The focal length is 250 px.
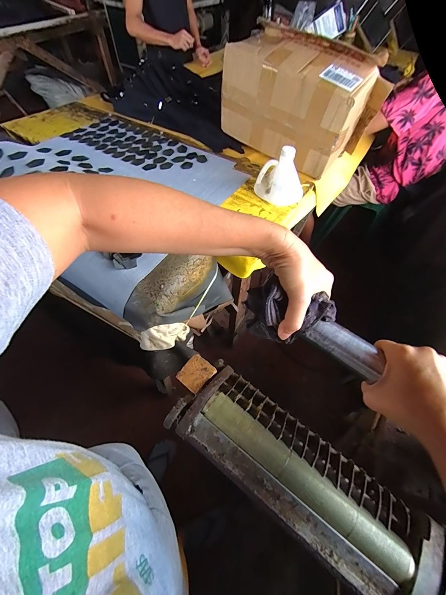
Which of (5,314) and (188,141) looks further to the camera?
(188,141)

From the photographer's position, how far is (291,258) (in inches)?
10.24

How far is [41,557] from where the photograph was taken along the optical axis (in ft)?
0.486

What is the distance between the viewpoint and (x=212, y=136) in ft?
3.378

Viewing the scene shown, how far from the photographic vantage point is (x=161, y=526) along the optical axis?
1.103 feet

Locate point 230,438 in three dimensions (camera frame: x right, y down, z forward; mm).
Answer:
(8, 160, 283)

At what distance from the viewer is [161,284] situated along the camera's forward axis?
61.8 centimetres

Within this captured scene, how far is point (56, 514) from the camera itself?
0.545 ft

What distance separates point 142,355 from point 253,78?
46.05 inches

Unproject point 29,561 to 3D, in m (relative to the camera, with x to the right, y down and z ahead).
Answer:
(-0.111, 0.151, 0.142)

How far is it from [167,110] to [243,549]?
1.890 metres

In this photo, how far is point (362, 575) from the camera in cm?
23.6

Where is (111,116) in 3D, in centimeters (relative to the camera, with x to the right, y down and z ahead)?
(-49.8, -81.0, 111.4)

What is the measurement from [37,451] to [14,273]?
127 mm

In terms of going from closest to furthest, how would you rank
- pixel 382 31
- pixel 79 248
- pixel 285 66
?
pixel 79 248, pixel 285 66, pixel 382 31

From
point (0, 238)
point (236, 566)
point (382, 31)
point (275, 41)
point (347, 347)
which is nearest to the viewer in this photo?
point (0, 238)

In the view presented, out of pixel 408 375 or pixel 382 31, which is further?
pixel 382 31

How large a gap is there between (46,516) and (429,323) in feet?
3.207

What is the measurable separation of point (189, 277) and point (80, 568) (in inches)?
21.70

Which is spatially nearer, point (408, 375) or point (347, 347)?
point (408, 375)

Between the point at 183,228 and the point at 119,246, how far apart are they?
67 millimetres

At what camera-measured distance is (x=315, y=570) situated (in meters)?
0.920

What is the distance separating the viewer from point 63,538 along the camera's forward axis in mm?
162
